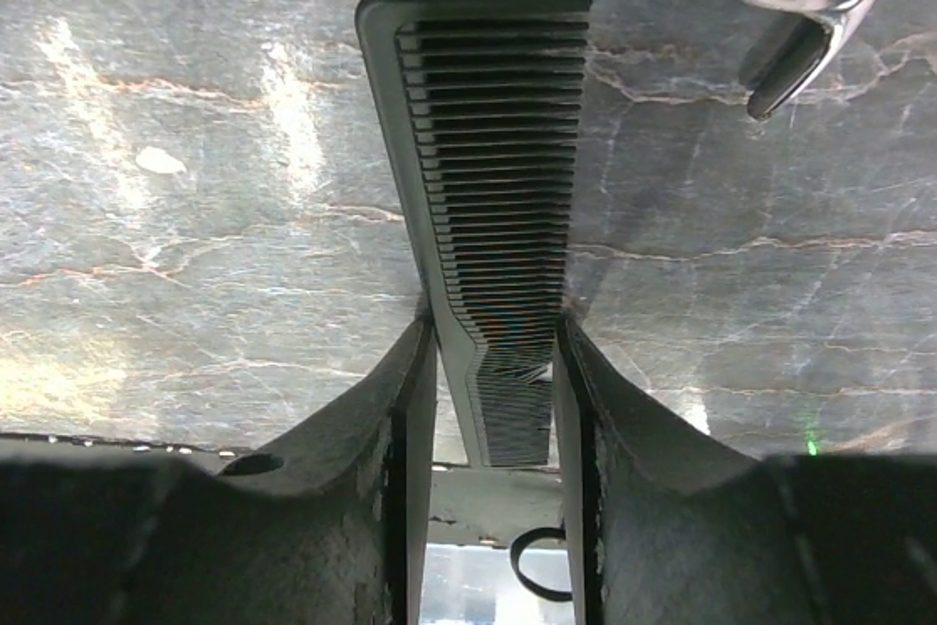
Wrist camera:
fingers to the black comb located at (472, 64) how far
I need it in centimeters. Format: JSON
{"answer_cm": 7.6}
